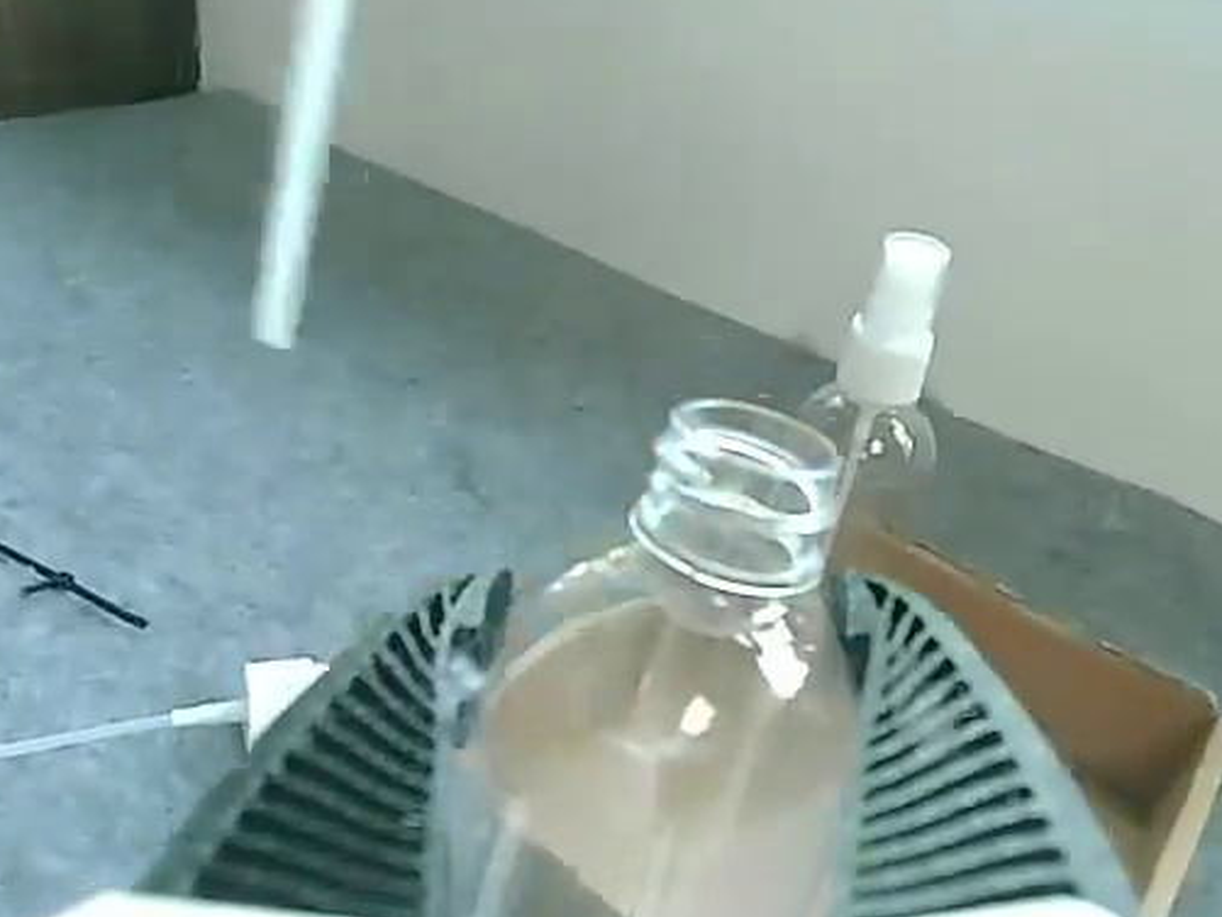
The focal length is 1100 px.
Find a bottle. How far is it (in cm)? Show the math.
Position in the image: (871, 415)
Endpoints: (862, 516), (880, 263)
Span in the image = √((880 - 862)² + (516 - 263)²) = 254 px
Real span ≈ 7.0 cm
Depth = focal length × real span / span in the image = 1100 × 7.0 / 254 = 30.3 cm
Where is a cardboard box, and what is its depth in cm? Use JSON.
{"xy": [1150, 742], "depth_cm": 30.8}
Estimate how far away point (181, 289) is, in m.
0.490
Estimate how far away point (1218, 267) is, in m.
0.417
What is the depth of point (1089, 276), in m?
0.445
